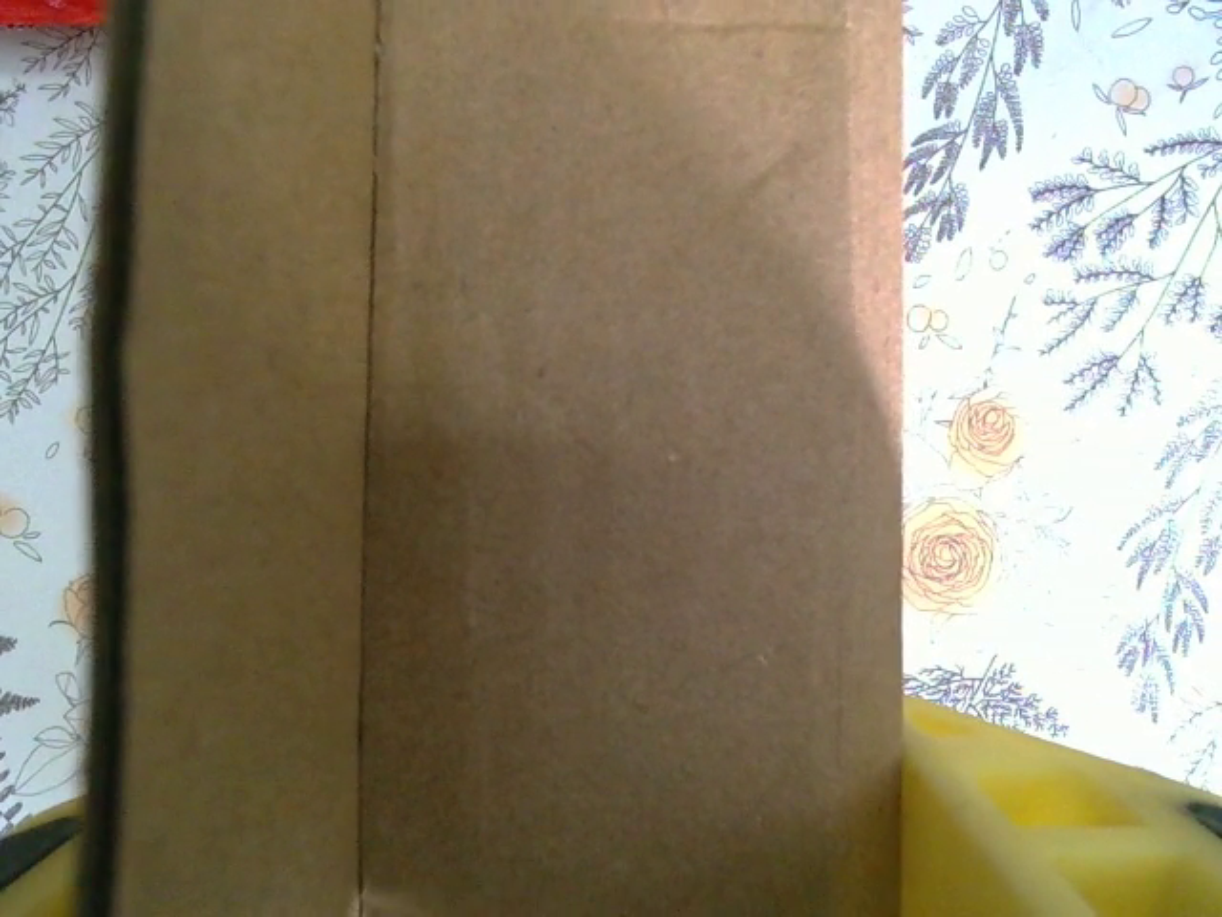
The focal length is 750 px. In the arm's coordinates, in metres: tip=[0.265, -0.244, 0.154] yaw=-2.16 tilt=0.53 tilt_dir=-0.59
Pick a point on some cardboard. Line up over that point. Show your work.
Cardboard: at (545, 648)
Spot straight below the gripper: (631, 732)
Error right in the image ≈ -0.007 m
Error up in the image ≈ 0.016 m
Image right, in the arm's axes = (cos(yaw), sin(yaw)) = (cos(-2.16), sin(-2.16)) = (-0.556, -0.831)
Image up, in the arm's axes = (-sin(yaw), cos(yaw)) = (0.831, -0.556)
Move = error right * image right + error up * image up = -0.007 * (-0.556, -0.831) + 0.016 * (0.831, -0.556) = (0.017, -0.003) m
Goal = tip + move = (0.265, -0.244) + (0.017, -0.003) = (0.282, -0.247) m
Length of the move = sqrt(0.017^2 + (-0.003)^2) = 0.017 m
Lined up to begin with (within 0.02 m)? 0.017 < 0.02, so yes
